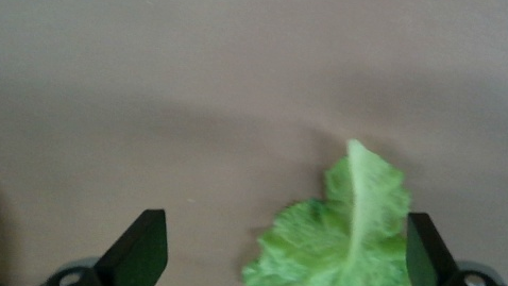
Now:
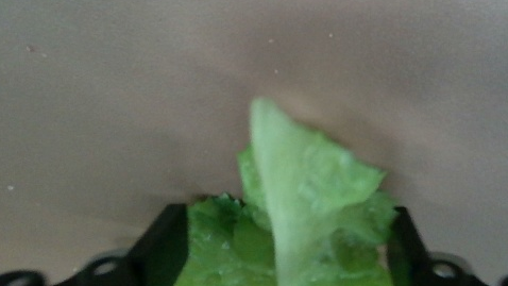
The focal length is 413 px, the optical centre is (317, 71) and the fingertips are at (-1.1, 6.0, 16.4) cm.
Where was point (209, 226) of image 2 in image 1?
[304, 218]
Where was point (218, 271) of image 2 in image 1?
[310, 243]
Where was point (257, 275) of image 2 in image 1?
[333, 243]
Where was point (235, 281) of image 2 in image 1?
[320, 247]
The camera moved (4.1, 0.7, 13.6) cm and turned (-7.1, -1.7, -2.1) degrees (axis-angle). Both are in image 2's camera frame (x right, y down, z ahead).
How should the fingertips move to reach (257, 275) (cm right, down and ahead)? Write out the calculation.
Match in image 1: (333, 243)
Lens distortion: small
Corrected for the turn = (333, 243) rotated by (7.1, 1.7, 2.1) degrees = (339, 186)
Shift in y = 186 − 275 = -89 px
Pixels from centre = 186 − 71 = 115 px
Depth = (focal length × move down − pixels from centre × move ahead) ÷ shift = (413 × 0.7 − 115 × 13.6) ÷ (-89) = (289.1 − 1564) ÷ (-89) = -1274.9 ÷ (-89) = 14.3 cm
Right of the camera = (x − centre x) × depth ÷ focal length = (257 − 317) × 14.3 ÷ 413 = -2.1 cm
Down from the camera = (y − centre y) × depth ÷ focal length = (275 − 71) × 14.3 ÷ 413 = 7.1 cm
Offset = (right, down, depth) − fingertips = (-2.1, 7.1, 14.3) − (-1.1, 6.0, 16.4) = (-1.0, 1.1, -2.1) cm
Between the fingers? yes
